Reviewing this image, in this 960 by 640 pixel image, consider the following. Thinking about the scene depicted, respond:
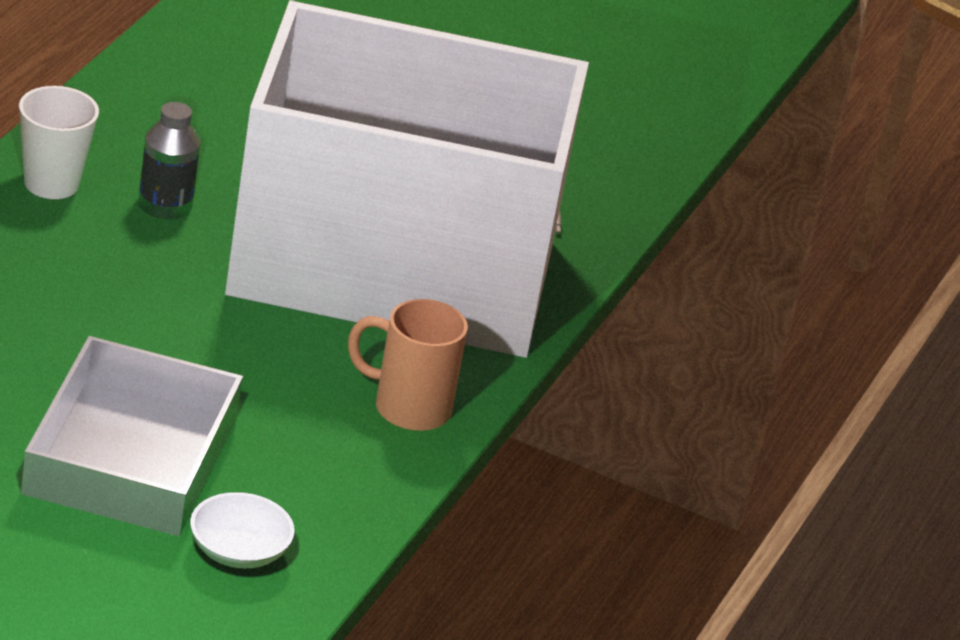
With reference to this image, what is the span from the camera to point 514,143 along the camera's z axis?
12.253 ft

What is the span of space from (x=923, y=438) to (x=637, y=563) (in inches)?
41.69

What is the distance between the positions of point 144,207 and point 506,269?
0.397 meters

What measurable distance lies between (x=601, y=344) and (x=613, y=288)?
96.5 cm

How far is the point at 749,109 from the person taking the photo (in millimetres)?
4069

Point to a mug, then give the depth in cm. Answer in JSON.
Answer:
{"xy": [416, 362], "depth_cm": 348.3}

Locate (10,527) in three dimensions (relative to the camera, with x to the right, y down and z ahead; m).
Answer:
(-0.416, 0.184, 3.329)

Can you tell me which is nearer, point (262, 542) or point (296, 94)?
point (262, 542)

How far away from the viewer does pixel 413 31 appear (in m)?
3.677

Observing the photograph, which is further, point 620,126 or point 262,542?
point 620,126

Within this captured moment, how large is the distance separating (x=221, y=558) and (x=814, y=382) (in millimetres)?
1888

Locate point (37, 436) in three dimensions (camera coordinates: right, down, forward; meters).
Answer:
(-0.396, 0.104, 3.358)

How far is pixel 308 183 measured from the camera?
3.567 metres

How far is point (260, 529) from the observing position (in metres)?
3.368

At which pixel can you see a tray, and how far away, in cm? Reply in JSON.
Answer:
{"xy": [132, 436], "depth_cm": 345.3}

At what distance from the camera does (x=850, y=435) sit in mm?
3337

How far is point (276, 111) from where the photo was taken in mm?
3527

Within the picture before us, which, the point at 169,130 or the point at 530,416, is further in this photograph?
the point at 530,416

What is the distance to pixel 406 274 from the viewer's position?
11.847ft
